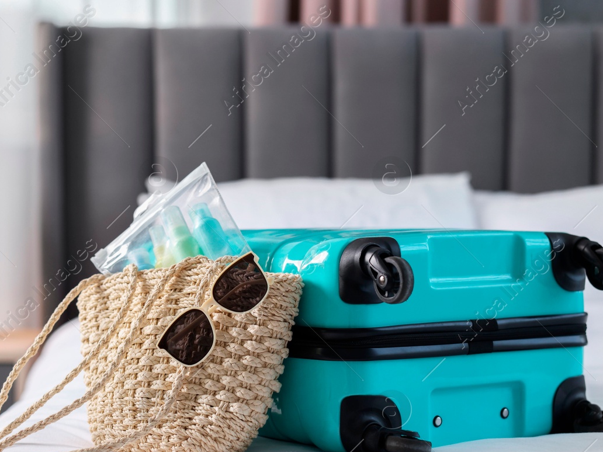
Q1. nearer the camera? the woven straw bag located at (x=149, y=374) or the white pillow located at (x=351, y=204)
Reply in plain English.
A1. the woven straw bag

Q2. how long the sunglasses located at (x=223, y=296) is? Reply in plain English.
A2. close to 0.13 m

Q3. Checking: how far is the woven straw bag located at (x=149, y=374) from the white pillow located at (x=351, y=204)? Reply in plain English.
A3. Around 0.98 m, point to point.

